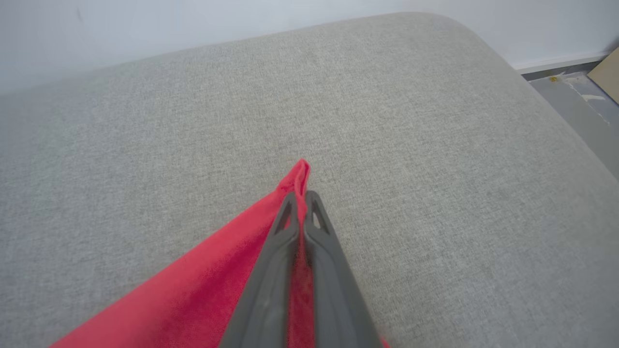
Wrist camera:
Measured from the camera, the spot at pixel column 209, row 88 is 19.8 cm away.
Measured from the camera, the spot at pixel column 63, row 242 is 13.3 cm away.
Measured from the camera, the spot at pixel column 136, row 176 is 15.4 cm away.
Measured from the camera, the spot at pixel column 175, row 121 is 17.9 cm away.
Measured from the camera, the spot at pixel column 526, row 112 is 20.1 cm away.
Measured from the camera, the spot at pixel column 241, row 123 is 17.7 cm away.
